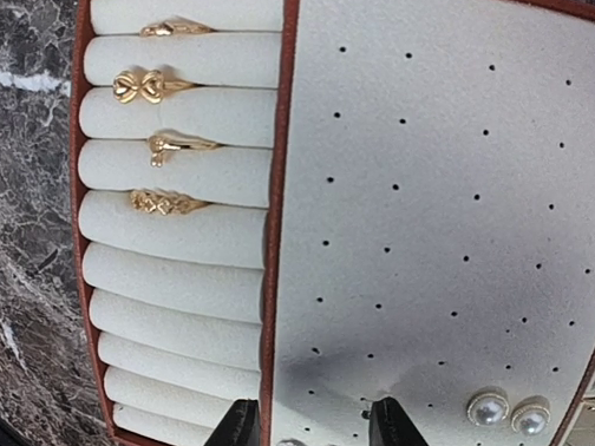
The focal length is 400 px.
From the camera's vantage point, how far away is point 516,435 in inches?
3.78

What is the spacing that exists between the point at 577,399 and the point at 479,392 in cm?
3.3

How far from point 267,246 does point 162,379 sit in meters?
0.059

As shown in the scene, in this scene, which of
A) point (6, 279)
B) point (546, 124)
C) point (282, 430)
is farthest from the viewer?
point (6, 279)

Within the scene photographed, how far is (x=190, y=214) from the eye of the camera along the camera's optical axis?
9.9 cm

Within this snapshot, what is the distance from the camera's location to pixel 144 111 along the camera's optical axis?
0.094 meters

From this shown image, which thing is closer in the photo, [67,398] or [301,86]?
[301,86]

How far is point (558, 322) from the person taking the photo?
8.6 centimetres

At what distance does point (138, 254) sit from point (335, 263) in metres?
0.054

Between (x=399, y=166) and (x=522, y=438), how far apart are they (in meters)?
0.089

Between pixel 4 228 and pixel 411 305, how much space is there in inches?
6.41

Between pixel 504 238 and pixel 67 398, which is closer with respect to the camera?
pixel 504 238

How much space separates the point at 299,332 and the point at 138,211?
0.170 ft

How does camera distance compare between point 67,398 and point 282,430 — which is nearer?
point 282,430

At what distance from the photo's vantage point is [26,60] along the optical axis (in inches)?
4.79

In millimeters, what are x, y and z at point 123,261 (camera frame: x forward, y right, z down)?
(106, -49, 11)

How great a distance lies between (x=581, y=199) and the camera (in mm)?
78

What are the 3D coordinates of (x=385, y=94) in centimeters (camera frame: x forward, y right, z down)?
(8.1, 1.9, -2.7)

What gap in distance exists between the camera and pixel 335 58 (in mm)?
81

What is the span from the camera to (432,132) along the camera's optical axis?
3.21 inches

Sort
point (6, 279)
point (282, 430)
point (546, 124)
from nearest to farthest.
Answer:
point (546, 124), point (282, 430), point (6, 279)

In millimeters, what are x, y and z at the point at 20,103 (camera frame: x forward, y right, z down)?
(127, -107, -45)

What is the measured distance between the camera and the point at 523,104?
0.076m
